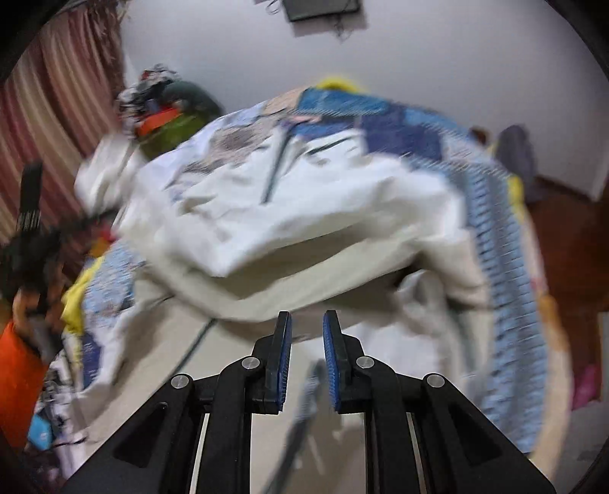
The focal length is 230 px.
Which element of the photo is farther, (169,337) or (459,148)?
(459,148)

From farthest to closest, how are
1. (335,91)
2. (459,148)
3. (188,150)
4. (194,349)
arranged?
(188,150) → (335,91) → (459,148) → (194,349)

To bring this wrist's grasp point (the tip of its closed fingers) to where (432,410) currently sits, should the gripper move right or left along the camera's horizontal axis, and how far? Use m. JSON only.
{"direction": "right", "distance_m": 0.035}

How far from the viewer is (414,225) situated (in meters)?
0.223

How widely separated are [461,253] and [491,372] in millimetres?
107

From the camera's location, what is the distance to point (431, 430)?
4.5cm

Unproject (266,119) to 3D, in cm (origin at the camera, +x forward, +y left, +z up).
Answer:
(59.6, 11.9, 40.1)

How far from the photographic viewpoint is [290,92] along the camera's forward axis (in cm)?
61.4

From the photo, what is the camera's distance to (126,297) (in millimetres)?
356

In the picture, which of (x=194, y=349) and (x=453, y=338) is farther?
(x=194, y=349)

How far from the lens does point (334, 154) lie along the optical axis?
0.322 m

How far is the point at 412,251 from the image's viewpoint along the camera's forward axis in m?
0.201

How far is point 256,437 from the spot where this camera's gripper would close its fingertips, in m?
0.117

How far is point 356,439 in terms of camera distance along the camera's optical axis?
0.128 metres

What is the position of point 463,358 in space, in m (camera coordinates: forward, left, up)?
(0.138, -0.122, -0.079)

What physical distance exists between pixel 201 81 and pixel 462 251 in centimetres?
191.5

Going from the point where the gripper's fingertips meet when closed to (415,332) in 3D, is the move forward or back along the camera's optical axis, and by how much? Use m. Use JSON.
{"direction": "forward", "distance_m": 0.045}

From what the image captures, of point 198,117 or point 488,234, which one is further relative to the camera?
point 198,117

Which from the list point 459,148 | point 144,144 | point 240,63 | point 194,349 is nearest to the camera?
point 194,349

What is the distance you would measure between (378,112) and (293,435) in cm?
64.7

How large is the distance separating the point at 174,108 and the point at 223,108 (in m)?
0.380

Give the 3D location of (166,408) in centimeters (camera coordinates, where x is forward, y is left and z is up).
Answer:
(4.8, 4.1, -4.5)

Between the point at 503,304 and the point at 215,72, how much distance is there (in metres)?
1.879

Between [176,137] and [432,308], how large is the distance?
1.727m

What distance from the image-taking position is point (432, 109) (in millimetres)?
1021

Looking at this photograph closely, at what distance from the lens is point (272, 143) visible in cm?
34.4

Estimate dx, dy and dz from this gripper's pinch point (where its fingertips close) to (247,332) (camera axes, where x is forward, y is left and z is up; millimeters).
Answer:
(96, 62, -42)
